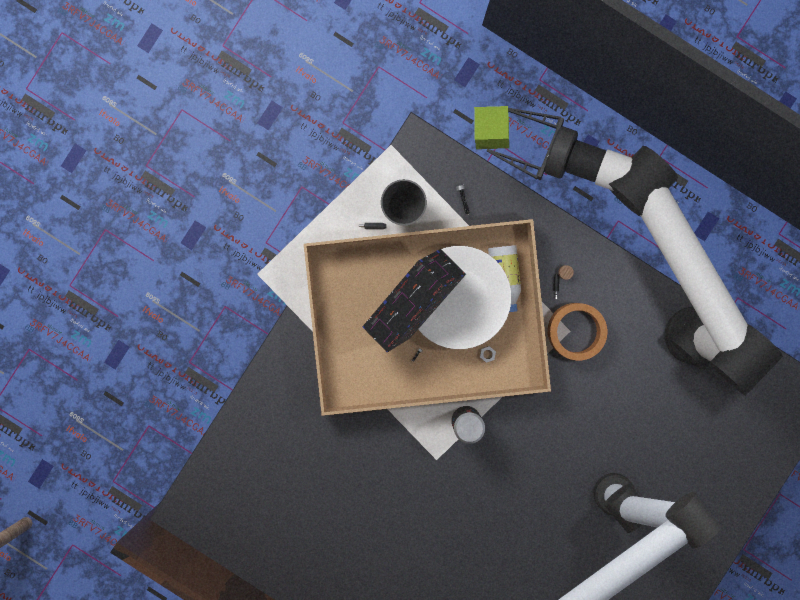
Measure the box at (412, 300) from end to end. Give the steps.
Real size ≈ 18.8 cm
Edges: (376, 341), (450, 258)
Size in pixels = √((450 - 376)² + (341 - 258)²) = 111 px
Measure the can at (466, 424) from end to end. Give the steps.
Real size ≈ 5.3 cm
Edges: (453, 429), (482, 419)
Size in pixels = √((482 - 453)² + (429 - 419)²) = 31 px
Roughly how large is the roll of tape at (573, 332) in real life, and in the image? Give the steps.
Real size ≈ 10.2 cm
Edges: (548, 332), (606, 332)
Size in pixels = 606 - 548 = 58 px
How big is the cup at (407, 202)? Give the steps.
Real size ≈ 7.9 cm
Edges: (381, 202), (426, 202)
Size in pixels = 426 - 381 = 45 px
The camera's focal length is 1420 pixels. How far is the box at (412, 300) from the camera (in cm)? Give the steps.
Depth = focal length · real size / size in pixels = 1420 · 18.8 / 111 = 240.5 cm
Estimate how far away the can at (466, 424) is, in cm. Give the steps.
Depth = focal length · real size / size in pixels = 1420 · 5.3 / 31 = 242.8 cm
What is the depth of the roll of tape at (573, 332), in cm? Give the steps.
Depth = focal length · real size / size in pixels = 1420 · 10.2 / 58 = 249.7 cm
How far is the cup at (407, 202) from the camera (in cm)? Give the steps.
Depth = focal length · real size / size in pixels = 1420 · 7.9 / 45 = 249.3 cm
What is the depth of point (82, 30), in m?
3.207
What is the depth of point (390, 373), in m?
2.535
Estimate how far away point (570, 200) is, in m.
3.210
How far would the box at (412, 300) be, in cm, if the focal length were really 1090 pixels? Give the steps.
Depth = focal length · real size / size in pixels = 1090 · 18.8 / 111 = 184.6 cm
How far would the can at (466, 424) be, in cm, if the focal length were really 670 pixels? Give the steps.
Depth = focal length · real size / size in pixels = 670 · 5.3 / 31 = 114.5 cm
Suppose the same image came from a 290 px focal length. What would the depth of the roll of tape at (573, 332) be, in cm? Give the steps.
Depth = focal length · real size / size in pixels = 290 · 10.2 / 58 = 51.0 cm
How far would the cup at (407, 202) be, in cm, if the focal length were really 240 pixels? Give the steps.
Depth = focal length · real size / size in pixels = 240 · 7.9 / 45 = 42.1 cm
